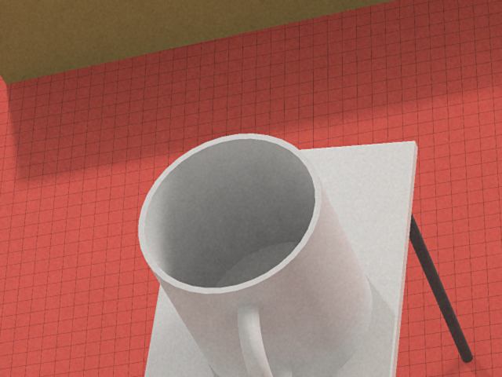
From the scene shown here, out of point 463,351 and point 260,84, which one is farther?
point 260,84

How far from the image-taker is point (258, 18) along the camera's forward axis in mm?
1478

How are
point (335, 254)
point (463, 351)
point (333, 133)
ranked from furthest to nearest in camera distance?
point (333, 133), point (463, 351), point (335, 254)

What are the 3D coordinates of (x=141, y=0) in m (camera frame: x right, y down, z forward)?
(-0.071, -0.122, 1.461)

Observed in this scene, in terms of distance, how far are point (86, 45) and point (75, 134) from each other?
0.202ft

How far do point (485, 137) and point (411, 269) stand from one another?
10.2 cm

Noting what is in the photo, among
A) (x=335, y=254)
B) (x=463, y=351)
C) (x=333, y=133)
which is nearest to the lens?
(x=335, y=254)

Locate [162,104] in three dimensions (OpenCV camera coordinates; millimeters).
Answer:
(-58, -55, 1474)

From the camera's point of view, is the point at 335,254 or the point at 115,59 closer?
the point at 335,254

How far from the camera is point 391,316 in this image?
3.602 feet

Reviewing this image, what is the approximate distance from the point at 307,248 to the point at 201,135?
435 millimetres

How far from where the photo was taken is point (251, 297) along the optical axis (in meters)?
1.023

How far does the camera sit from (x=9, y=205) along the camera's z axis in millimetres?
1464

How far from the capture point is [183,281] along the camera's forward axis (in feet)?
3.614

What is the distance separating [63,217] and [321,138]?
0.570ft

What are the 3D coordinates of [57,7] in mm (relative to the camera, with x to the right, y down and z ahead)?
(-126, -118, 1464)

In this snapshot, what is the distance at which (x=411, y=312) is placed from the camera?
52.13 inches

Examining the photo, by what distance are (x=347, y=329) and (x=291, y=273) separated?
6.8 centimetres

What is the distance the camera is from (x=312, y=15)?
1.476 metres

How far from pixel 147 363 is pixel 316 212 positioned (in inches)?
5.80

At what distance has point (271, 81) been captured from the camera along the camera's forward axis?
145.8cm

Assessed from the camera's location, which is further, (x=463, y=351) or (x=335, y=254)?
(x=463, y=351)

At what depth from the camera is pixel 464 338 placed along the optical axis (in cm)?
127.7
